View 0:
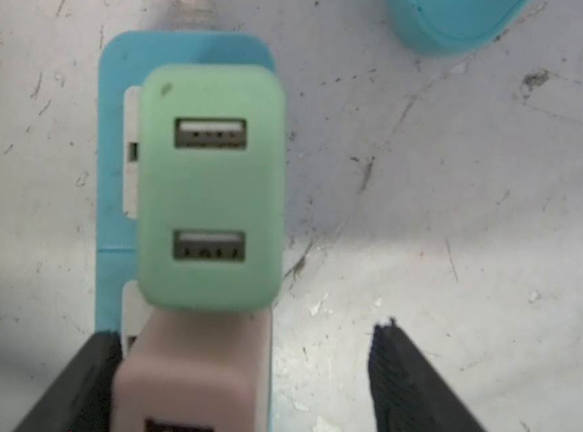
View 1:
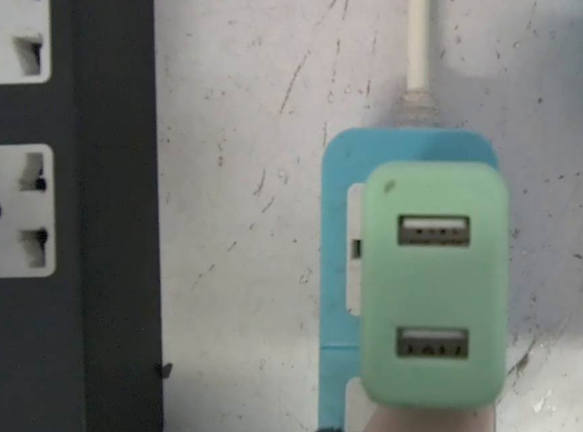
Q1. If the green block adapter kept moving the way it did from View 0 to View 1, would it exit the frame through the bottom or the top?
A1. the bottom

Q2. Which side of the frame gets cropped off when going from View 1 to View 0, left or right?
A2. left

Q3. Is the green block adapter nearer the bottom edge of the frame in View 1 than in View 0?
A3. yes

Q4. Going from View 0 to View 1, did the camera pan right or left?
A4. left

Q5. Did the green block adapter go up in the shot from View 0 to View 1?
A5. no

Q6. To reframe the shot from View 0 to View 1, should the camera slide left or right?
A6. left

